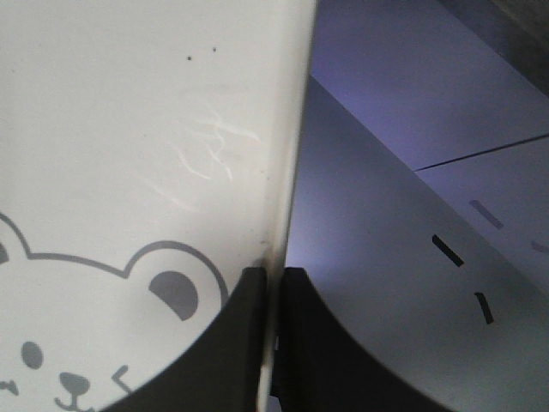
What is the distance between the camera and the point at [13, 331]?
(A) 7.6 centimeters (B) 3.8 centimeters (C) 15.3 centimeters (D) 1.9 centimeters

C

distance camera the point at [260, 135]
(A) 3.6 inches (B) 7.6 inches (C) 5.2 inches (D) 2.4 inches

C

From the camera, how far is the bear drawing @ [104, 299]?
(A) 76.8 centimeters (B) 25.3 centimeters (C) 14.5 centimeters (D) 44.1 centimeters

C

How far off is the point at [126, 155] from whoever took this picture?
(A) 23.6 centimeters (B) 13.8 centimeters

B

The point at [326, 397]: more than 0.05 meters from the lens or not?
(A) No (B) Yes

B

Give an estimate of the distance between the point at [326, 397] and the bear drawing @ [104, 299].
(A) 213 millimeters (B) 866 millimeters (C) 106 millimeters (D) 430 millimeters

C

